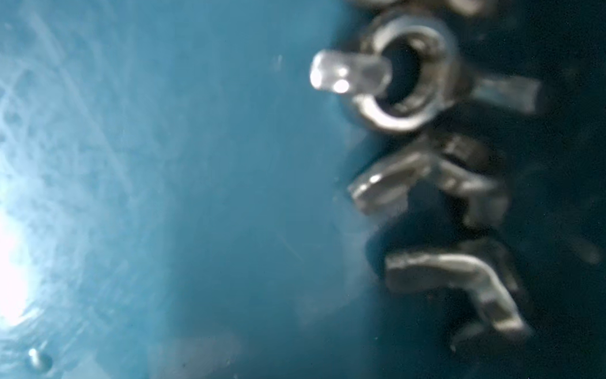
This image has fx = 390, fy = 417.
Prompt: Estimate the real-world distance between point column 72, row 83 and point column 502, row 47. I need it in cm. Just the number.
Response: 7.8

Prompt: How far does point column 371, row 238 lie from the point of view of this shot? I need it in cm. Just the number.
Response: 8.8

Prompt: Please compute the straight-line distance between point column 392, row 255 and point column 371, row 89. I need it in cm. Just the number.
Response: 3.5

